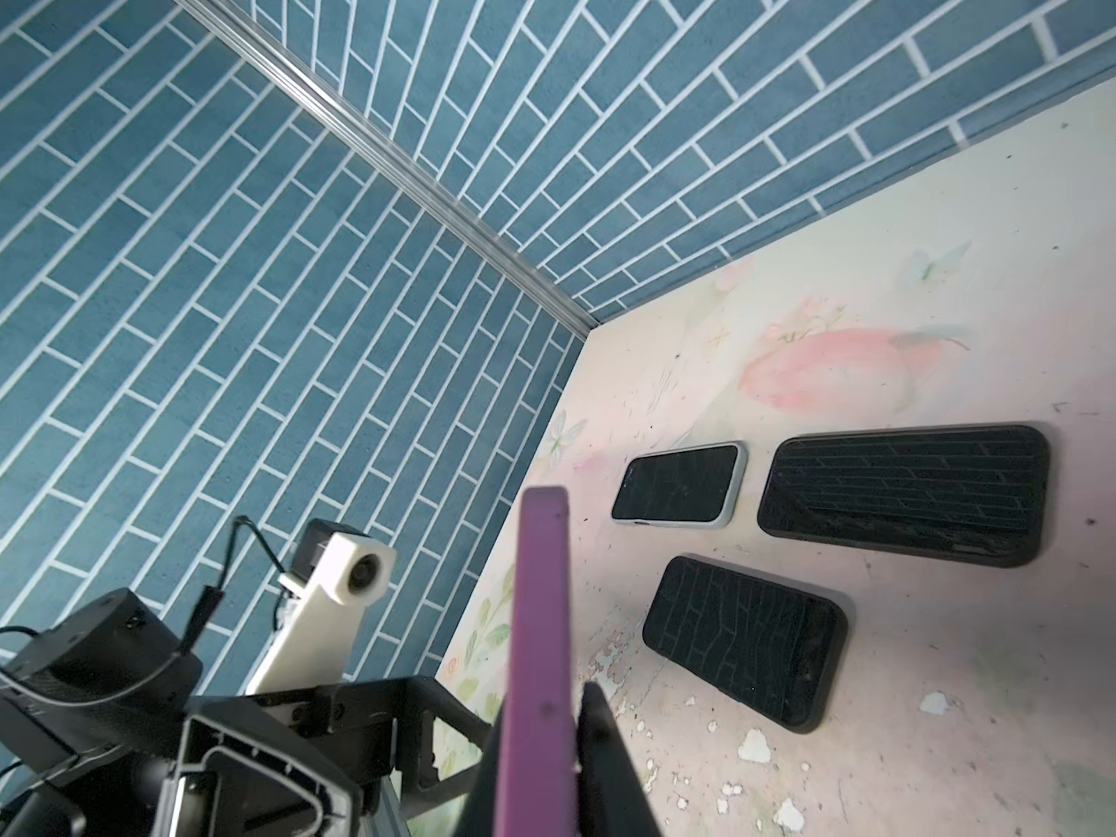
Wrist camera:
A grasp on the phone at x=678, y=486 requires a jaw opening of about 7 centimeters.
